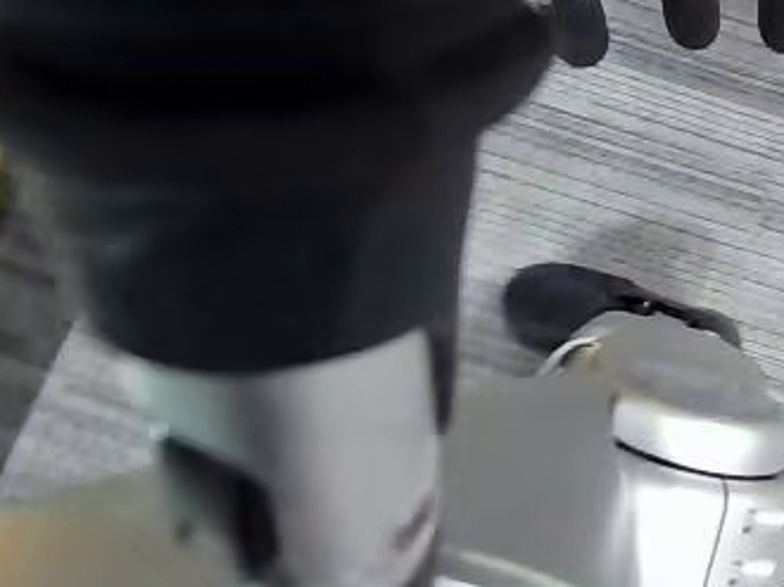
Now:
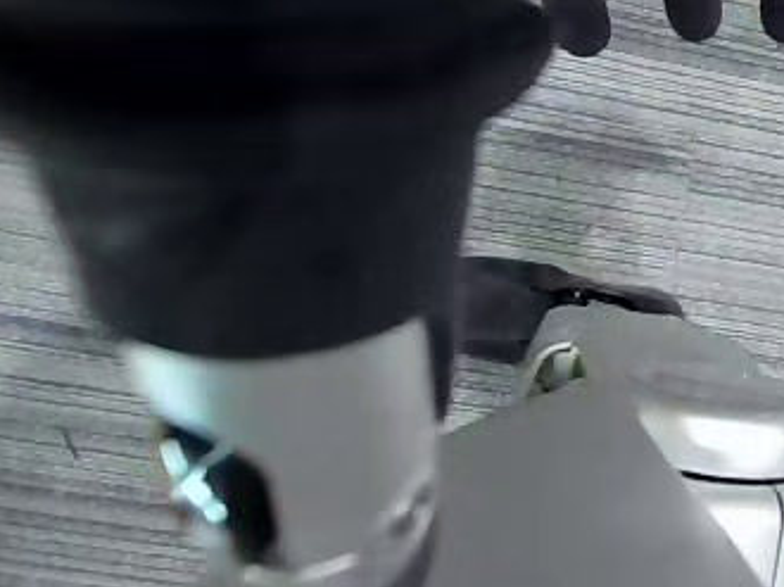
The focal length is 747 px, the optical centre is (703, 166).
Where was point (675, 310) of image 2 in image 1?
[730, 333]
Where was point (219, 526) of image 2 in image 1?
on the gripper
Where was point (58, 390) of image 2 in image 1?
hidden
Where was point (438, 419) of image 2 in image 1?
on the gripper
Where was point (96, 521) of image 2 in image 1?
hidden
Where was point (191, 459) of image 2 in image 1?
on the gripper
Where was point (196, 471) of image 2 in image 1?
on the gripper
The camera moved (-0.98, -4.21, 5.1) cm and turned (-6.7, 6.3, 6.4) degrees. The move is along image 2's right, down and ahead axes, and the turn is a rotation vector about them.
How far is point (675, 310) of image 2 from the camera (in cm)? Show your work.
Match in image 1: (730, 333)
Lens distortion: small
Corrected for the turn = (730, 333) rotated by (6.7, -6.3, -6.4) degrees = (661, 244)
Disparity in y = 244 - 310 = -66 px
Pixels from centre = 244 - 166 = 78 px
Depth = (focal length * move down - pixels from centre * move ahead) / disparity = (747 * (-4.21) - 78 * 5.1) / (-66) = (-3144.87 - 397.8) / (-66) = -3542.67 / (-66) = 53.7 cm
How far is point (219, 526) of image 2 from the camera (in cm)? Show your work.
Match in image 1: it moves with the camera, so can't triangulate
Depth ≈ 6.7 cm
